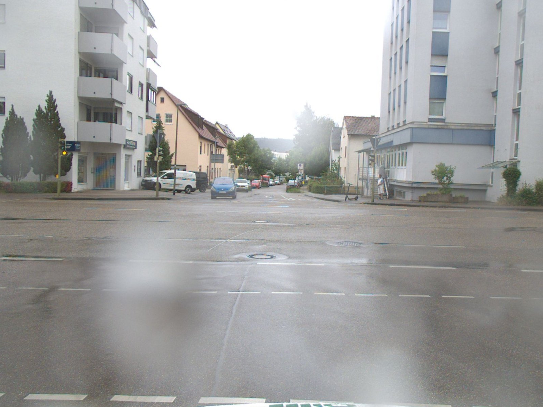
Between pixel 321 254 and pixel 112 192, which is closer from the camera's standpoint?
pixel 321 254

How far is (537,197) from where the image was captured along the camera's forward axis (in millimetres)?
29950

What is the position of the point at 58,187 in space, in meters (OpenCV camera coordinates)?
(-12.89, -0.93, 33.41)

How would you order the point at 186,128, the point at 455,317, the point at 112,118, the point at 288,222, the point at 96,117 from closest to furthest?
1. the point at 455,317
2. the point at 288,222
3. the point at 112,118
4. the point at 96,117
5. the point at 186,128

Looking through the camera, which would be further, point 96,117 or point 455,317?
point 96,117

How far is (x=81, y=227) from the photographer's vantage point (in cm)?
1853

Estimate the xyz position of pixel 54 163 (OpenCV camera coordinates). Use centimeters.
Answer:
(-1301, -230, 3314)

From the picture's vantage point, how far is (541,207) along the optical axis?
28.2 metres

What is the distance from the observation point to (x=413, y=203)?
32.2m

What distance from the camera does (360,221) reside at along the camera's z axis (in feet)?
71.2

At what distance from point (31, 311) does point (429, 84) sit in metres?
33.6

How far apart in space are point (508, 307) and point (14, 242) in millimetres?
12714

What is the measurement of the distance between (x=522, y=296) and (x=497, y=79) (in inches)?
1225

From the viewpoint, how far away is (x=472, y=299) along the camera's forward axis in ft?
28.1

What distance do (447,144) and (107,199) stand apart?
2233cm

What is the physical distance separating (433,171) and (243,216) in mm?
15572

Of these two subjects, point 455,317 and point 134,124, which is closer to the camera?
point 455,317

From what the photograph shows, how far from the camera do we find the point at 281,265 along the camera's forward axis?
12.1 metres

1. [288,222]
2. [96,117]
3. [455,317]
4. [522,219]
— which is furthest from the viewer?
[96,117]

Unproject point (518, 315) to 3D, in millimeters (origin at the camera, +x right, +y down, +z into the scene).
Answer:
(3354, 1452, 7378)

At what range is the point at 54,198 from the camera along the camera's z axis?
3026cm

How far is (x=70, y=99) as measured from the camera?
1379 inches

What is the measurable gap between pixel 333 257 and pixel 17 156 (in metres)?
24.7
